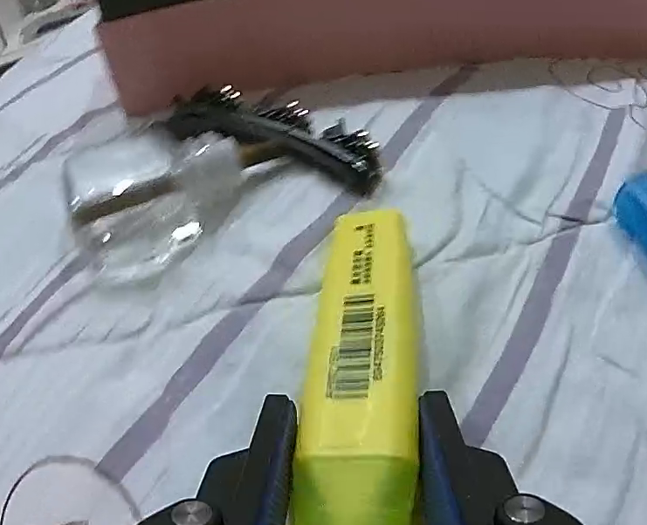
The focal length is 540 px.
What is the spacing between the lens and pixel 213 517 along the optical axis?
75 millimetres

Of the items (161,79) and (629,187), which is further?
(161,79)

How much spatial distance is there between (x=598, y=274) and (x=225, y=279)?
0.357ft

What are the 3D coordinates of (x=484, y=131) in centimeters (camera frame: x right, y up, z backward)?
(5.9, 4.9, -18.9)

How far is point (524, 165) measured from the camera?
0.575 ft

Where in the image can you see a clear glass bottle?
(138, 214)

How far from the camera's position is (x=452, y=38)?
21.3 centimetres

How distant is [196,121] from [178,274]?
6.7cm

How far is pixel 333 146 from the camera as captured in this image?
6.95 inches

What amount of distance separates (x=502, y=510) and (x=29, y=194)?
194 millimetres

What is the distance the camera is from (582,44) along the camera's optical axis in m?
0.22

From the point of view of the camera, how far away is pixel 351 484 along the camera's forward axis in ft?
0.32

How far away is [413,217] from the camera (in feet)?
0.53

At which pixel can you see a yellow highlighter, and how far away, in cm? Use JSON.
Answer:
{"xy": [365, 362], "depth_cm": 11.4}

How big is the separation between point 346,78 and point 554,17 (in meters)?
0.10

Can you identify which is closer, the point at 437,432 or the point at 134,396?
the point at 437,432

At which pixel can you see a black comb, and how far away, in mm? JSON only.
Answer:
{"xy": [282, 135], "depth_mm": 180}

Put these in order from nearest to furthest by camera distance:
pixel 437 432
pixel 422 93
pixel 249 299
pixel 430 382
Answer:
pixel 437 432 → pixel 430 382 → pixel 249 299 → pixel 422 93

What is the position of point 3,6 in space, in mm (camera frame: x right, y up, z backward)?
(-745, 593, -982)

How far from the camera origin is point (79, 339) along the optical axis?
0.466 ft
